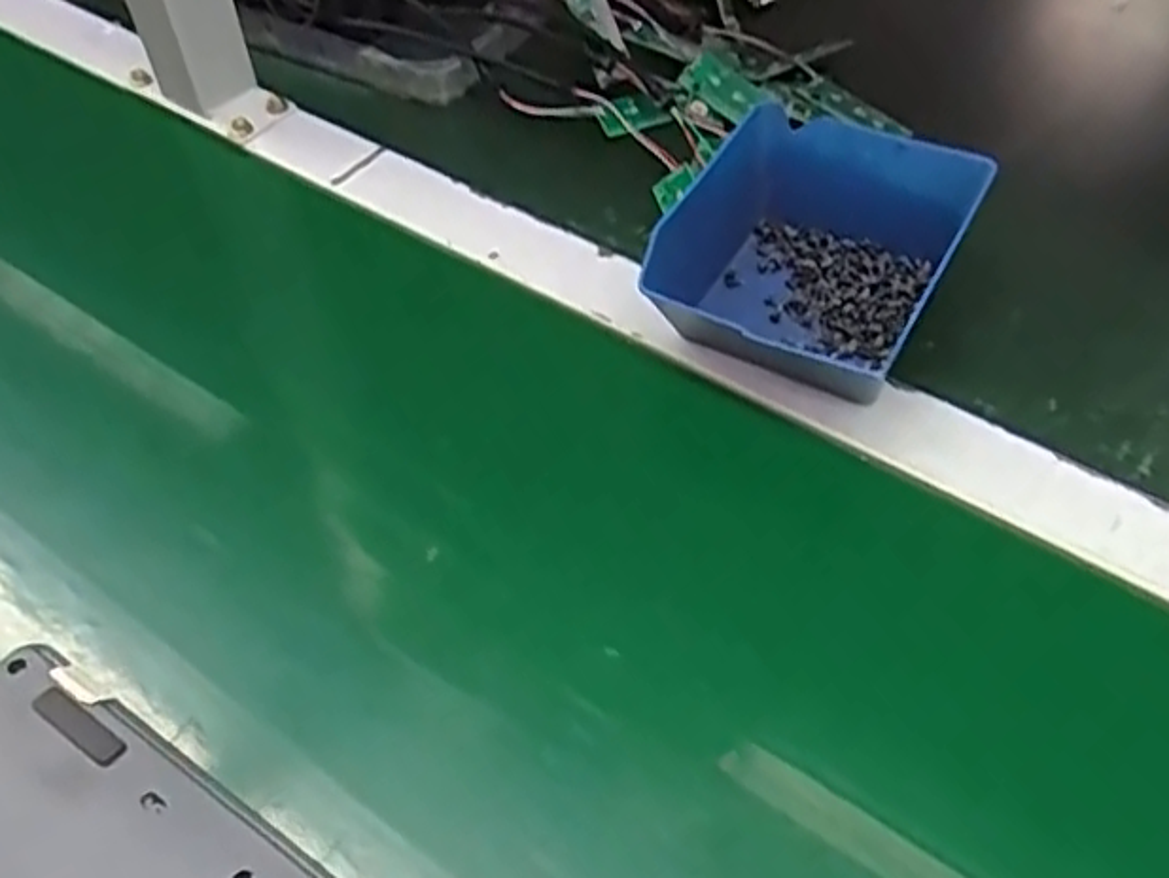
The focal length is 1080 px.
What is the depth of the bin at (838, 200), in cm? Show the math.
Edges: (663, 213), (922, 312)
Real size: about 11.3 cm
Size in pixels = sqrt((922 - 663)^2 + (312 - 213)^2) = 277 px
Distance from the camera = focal length * real size / size in pixels = 1080 * 11.3 / 277 = 44.1 cm
